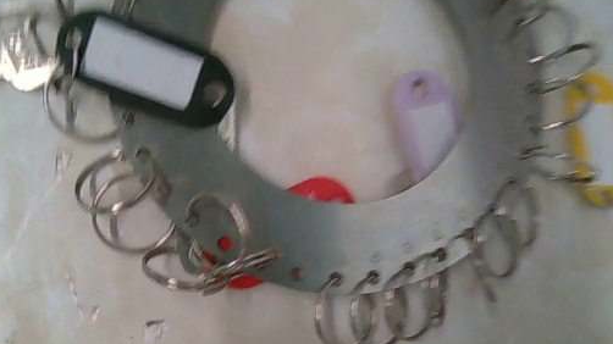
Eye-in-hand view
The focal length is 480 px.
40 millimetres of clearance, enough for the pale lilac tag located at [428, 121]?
Yes
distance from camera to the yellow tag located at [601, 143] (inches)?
The depth is 6.7 inches.
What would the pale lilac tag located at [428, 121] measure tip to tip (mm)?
32 millimetres or so.
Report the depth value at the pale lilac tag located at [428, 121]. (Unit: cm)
Close to 15.6 centimetres.
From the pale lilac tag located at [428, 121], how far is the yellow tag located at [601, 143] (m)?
The distance is about 0.067 metres.
